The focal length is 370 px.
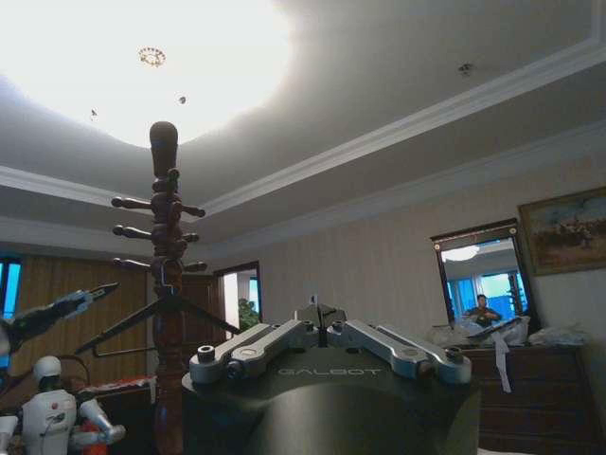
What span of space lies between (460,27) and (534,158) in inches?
68.99

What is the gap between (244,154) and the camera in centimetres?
317.3

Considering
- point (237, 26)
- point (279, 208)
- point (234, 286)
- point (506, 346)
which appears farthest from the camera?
point (234, 286)

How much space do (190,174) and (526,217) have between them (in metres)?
3.01

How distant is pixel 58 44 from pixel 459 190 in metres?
3.29

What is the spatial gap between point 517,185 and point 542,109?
78.6cm

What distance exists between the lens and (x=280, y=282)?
189.36 inches

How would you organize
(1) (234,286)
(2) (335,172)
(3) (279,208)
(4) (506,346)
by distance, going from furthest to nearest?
(1) (234,286)
(3) (279,208)
(2) (335,172)
(4) (506,346)

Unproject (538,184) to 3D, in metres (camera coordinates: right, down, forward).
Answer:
(2.057, -0.404, 3.153)

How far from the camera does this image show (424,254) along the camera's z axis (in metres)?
3.69

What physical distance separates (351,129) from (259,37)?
3.957ft

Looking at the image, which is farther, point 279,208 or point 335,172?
point 279,208

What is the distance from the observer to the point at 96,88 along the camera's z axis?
2098 mm

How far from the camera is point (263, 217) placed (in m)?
4.54

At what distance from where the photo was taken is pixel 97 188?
3.49 meters

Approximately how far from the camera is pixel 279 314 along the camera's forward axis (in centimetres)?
472.9

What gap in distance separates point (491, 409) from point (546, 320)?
87.7 cm

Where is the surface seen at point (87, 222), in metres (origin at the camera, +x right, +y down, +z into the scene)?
(-2.328, -0.101, 4.066)

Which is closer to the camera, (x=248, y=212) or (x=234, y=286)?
(x=248, y=212)

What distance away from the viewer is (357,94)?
2492mm

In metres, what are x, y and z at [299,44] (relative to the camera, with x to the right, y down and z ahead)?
(0.006, -1.012, 1.991)

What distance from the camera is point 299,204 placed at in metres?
4.19

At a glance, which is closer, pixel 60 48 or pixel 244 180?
pixel 60 48
